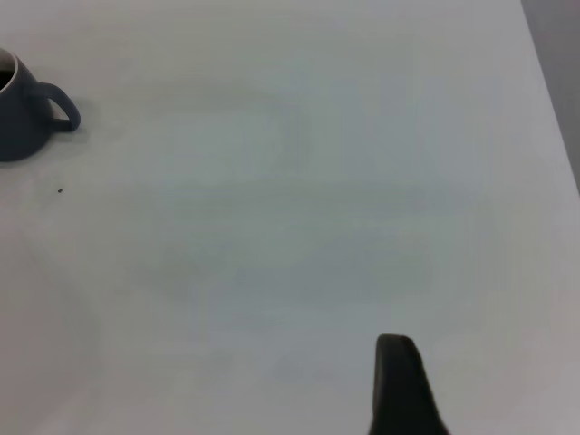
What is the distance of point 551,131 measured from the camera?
23.23 inches

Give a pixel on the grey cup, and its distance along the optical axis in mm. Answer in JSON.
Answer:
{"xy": [24, 113], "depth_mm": 534}

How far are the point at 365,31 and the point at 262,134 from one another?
19.5 centimetres

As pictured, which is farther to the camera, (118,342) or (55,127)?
(55,127)

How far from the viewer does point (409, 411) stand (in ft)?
0.302

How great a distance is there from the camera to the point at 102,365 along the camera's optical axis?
0.464 meters

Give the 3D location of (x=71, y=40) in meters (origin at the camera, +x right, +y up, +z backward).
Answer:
(-0.248, 0.211, -0.645)

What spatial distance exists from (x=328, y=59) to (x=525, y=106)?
0.222 m

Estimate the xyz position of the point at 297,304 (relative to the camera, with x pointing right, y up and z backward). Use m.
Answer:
(0.011, -0.073, -0.493)

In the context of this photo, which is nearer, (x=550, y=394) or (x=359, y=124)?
(x=550, y=394)

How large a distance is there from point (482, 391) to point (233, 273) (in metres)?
0.235

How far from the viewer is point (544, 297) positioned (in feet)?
1.636

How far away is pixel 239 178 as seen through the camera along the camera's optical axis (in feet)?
1.826

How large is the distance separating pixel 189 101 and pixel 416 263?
29.7 cm

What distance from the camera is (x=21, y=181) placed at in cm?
55.1

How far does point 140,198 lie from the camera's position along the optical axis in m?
0.544

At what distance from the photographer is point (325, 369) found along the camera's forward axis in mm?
465

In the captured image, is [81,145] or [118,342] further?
[81,145]
